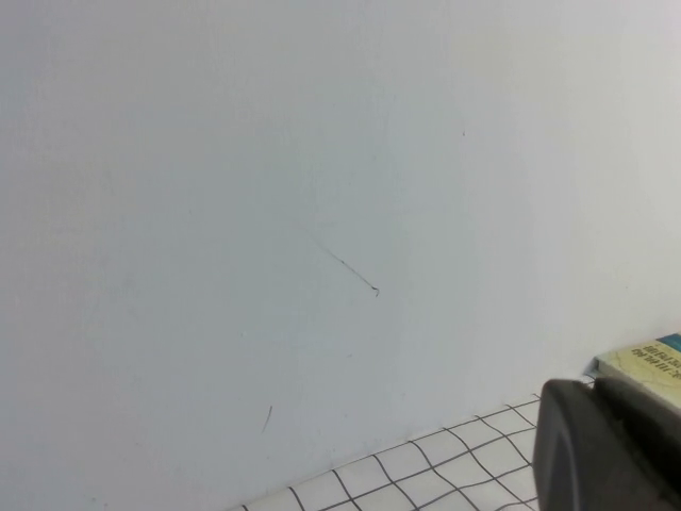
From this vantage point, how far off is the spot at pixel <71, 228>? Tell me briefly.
About 45.0 centimetres.
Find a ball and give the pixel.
I can't spot any ball.
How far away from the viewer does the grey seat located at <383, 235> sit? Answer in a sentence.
This photo doesn't show any grey seat.
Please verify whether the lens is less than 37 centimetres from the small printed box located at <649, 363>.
Nope
